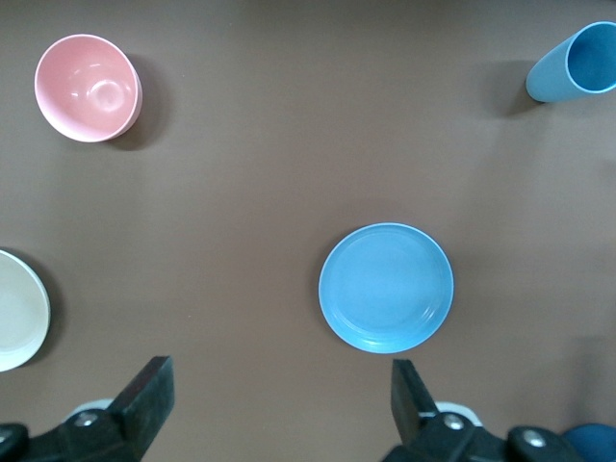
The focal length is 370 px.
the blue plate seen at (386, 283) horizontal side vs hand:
Right.
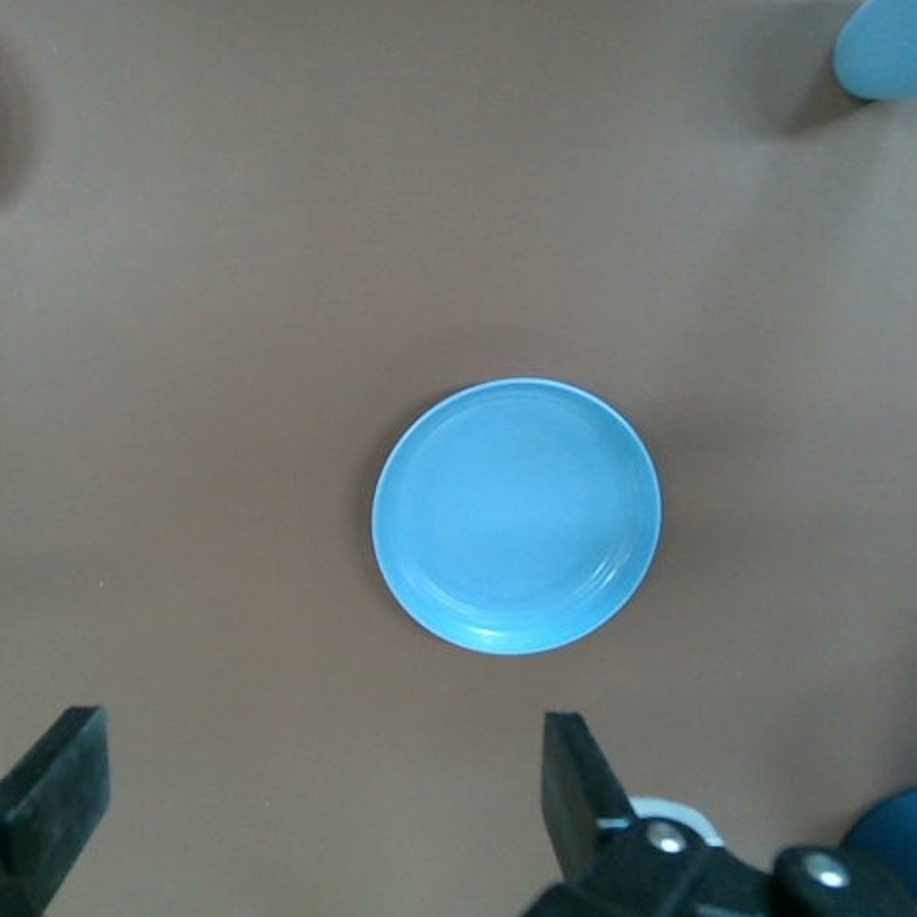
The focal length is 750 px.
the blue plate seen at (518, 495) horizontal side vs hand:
Right.
